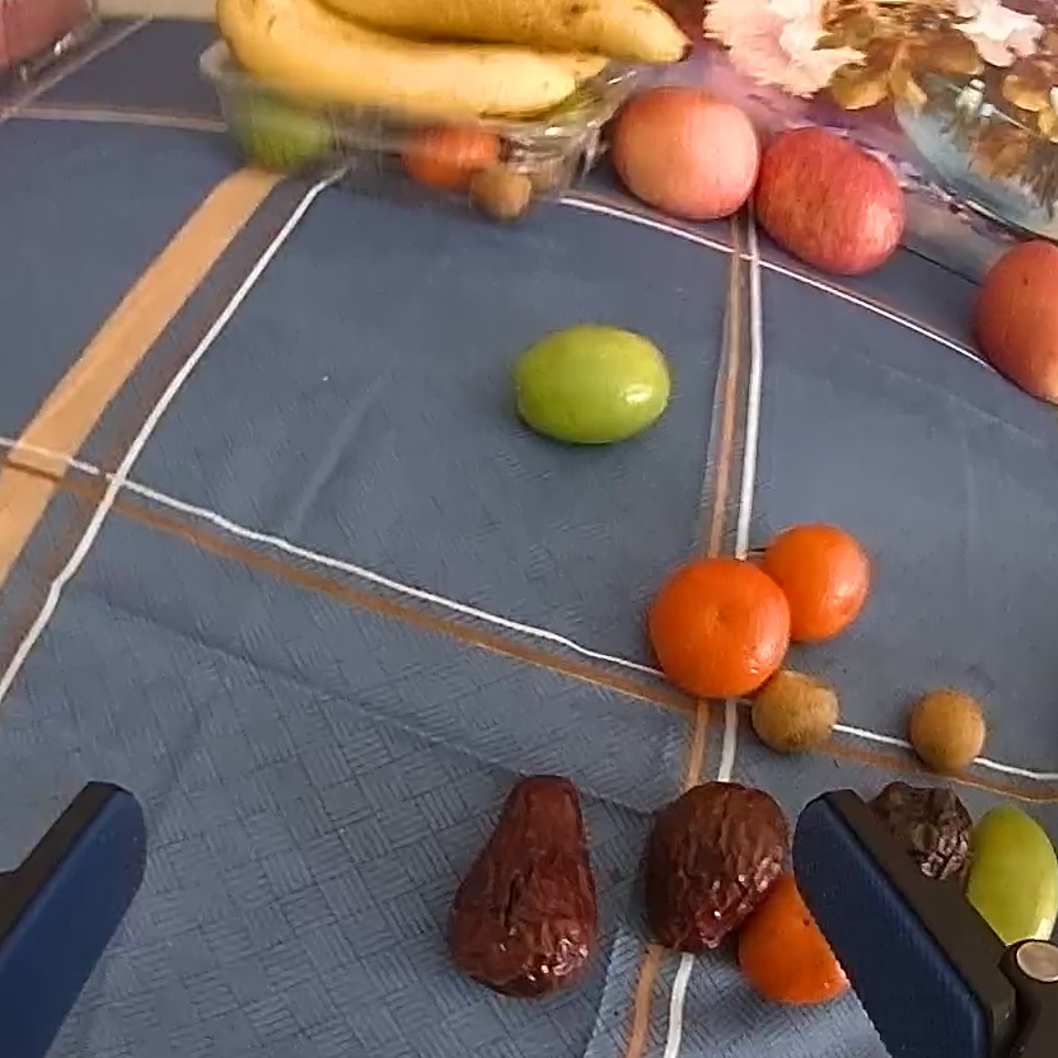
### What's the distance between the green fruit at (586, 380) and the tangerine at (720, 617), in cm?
Approx. 8.9 centimeters

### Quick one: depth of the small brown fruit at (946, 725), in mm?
Approx. 205 millimeters

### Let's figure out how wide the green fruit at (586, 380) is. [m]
Approx. 0.052 meters

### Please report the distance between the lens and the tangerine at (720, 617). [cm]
Approx. 20.2 centimeters

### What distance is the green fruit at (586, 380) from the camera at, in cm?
Approx. 24.4 centimeters

